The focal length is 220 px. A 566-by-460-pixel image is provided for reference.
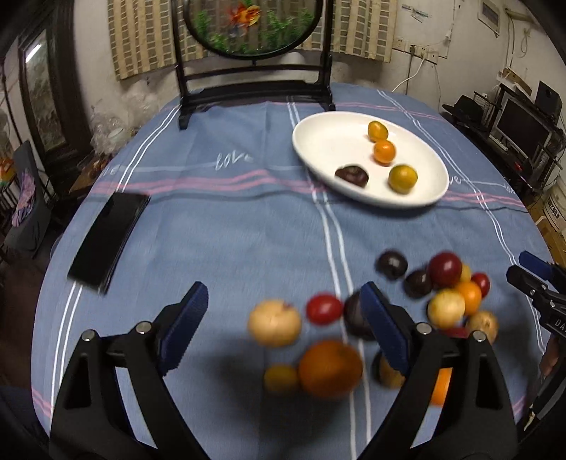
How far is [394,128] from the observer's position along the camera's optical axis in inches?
13.98

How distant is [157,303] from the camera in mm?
176

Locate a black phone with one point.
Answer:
(105, 241)

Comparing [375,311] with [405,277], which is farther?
[405,277]

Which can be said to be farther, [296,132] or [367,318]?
[296,132]

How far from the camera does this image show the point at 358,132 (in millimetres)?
366

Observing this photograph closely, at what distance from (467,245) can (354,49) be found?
0.960m

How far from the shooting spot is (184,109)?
40.6cm

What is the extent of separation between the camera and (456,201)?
26.5 cm

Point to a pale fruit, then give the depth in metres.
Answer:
(274, 322), 0.147 metres

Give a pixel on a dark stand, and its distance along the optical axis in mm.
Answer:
(256, 93), 447 mm

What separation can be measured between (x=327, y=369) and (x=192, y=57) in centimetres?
114.6

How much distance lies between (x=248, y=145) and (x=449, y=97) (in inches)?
58.50

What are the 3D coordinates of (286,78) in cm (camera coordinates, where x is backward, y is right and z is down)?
(-95.2, 2.0, -76.2)

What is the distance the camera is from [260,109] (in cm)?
44.2

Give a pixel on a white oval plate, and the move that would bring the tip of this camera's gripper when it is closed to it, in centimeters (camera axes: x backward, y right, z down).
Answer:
(318, 141), offset (-20.6, 5.9, -17.1)

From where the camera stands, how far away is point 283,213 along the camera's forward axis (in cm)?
24.5

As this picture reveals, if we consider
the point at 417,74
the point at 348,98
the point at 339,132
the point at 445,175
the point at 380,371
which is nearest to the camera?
the point at 380,371

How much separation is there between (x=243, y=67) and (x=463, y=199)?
51.3 centimetres

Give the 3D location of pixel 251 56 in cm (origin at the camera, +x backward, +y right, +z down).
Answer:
(-37.5, -6.9, -37.5)

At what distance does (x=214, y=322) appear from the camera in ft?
0.553
